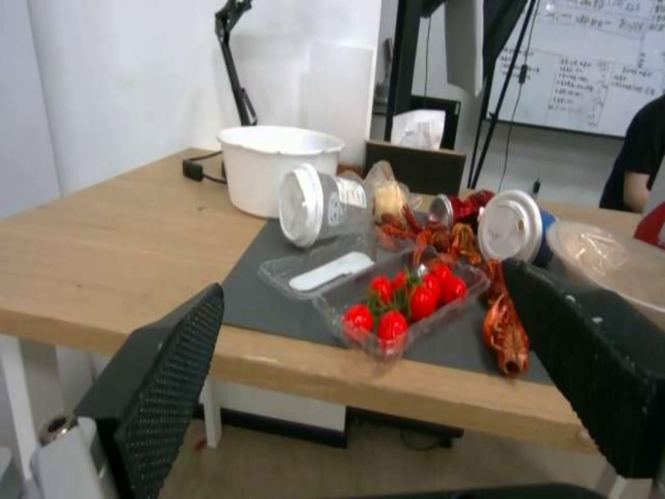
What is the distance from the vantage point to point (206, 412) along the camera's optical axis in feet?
3.460

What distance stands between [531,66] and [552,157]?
0.724m

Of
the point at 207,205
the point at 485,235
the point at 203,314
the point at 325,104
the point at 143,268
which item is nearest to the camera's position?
the point at 203,314

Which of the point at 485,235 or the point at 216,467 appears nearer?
the point at 485,235

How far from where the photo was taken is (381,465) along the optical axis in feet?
3.629

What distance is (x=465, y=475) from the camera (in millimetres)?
1113

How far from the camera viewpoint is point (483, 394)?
27.7 cm

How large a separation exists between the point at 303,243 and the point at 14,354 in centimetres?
37.3

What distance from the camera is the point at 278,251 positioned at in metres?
0.451

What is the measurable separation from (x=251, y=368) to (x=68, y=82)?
97.8cm

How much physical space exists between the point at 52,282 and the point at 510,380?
45.1 centimetres

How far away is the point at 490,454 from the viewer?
1189 mm

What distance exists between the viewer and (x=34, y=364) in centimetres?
43.4

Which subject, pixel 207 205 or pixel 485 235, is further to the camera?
pixel 207 205

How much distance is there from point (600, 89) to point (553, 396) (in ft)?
9.231

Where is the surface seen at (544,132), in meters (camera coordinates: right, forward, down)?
(1.697, 2.710, -0.759)

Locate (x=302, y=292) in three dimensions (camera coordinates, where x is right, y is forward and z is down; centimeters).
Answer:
(-3.6, 37.0, 2.9)

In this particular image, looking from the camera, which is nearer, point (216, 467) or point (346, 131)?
point (346, 131)

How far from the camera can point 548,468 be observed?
46.04 inches

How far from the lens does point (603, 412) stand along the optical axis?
0.074 m

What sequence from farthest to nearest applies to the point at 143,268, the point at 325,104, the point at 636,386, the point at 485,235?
the point at 325,104 → the point at 485,235 → the point at 143,268 → the point at 636,386

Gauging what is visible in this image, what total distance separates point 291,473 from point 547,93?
251.4cm

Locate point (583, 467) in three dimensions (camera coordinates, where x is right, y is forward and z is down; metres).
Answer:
(0.880, 1.192, 0.559)
